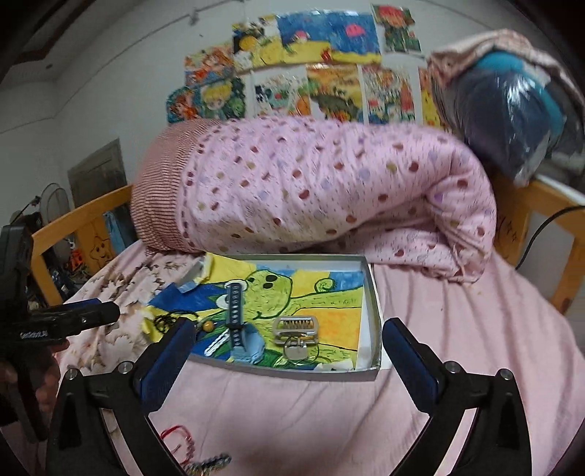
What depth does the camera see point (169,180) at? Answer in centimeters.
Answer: 49.1
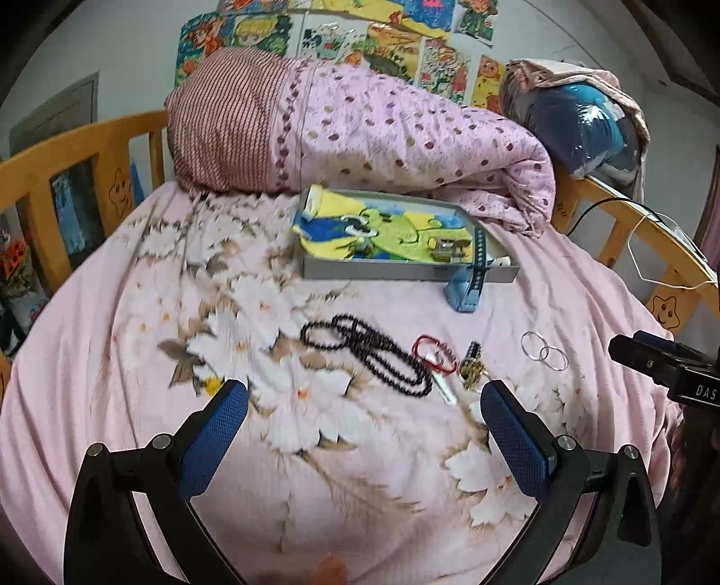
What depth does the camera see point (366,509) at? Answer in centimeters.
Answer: 14.9
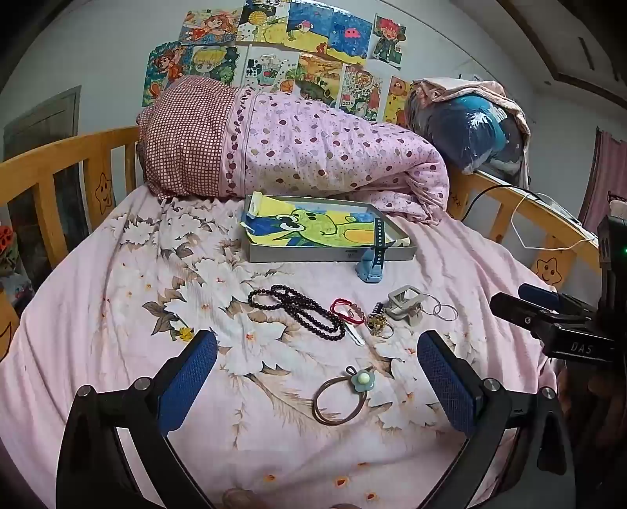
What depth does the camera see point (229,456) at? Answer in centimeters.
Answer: 14.0
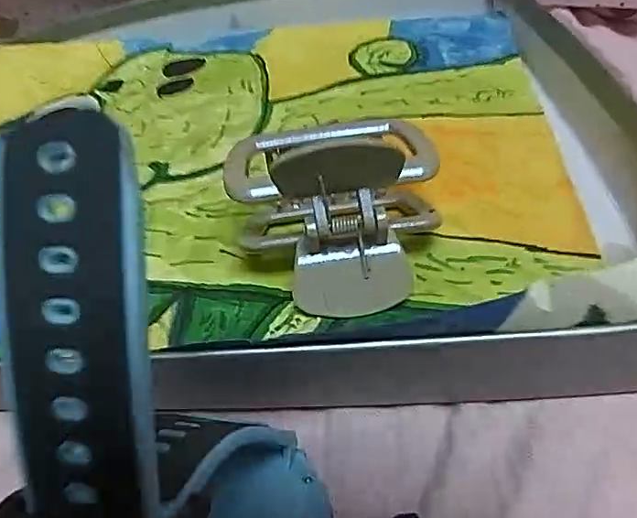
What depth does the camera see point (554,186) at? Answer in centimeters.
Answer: 19.5
